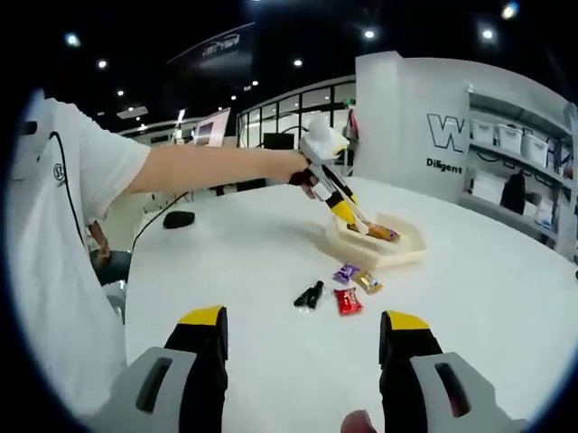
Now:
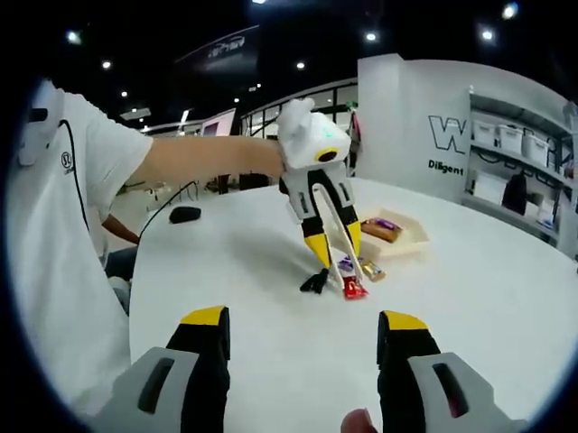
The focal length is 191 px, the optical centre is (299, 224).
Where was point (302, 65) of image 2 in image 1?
[300, 62]
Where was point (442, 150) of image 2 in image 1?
[440, 148]
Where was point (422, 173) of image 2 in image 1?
[420, 172]
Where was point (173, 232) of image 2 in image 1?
[168, 237]
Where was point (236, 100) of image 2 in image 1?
[233, 98]
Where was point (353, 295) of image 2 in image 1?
[348, 310]
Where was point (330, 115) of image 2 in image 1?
[328, 113]
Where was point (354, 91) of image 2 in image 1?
[352, 89]
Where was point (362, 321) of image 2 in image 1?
[357, 338]
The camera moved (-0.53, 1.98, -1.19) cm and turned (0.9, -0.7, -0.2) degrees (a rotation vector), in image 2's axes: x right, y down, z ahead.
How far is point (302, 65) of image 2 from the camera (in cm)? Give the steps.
Same point in image 1: (300, 62)
Lens distortion: too large to triangulate
Depth ~ 292.4 cm
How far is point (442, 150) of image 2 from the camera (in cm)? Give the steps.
Same point in image 1: (440, 148)
Lens distortion: too large to triangulate
Depth ~ 184.0 cm
